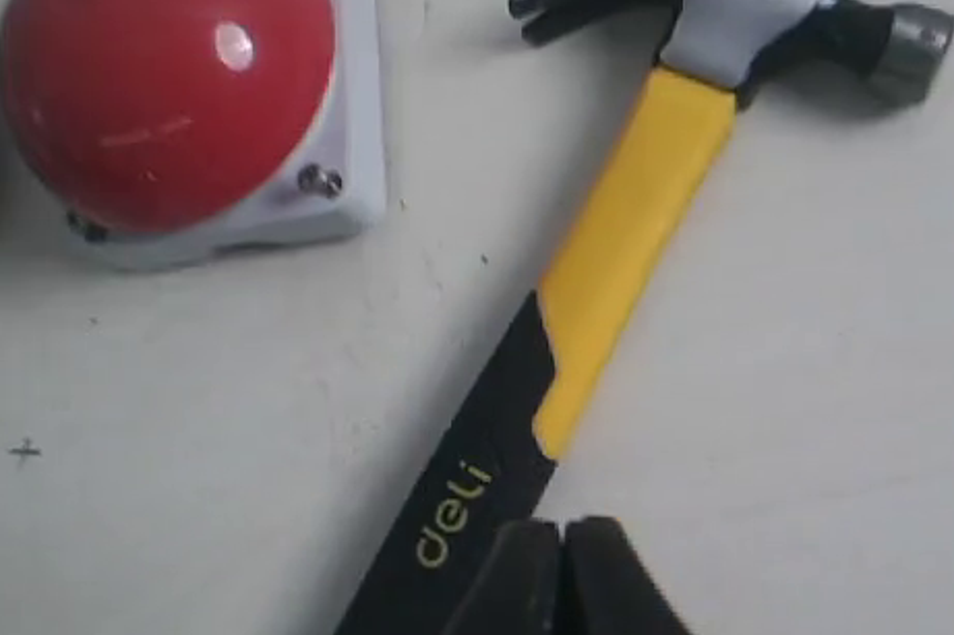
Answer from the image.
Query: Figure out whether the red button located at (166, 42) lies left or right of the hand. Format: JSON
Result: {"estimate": "left"}
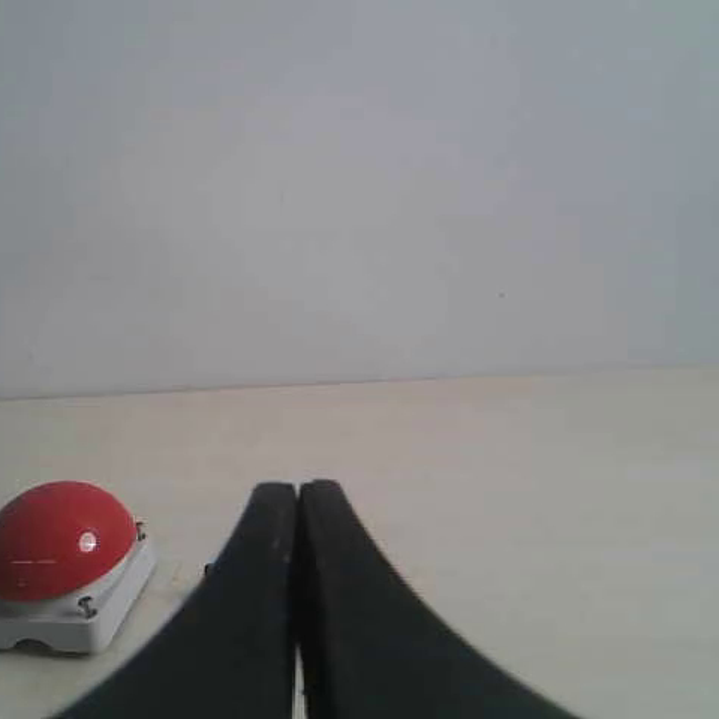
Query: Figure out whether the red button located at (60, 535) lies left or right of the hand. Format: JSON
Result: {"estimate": "left"}
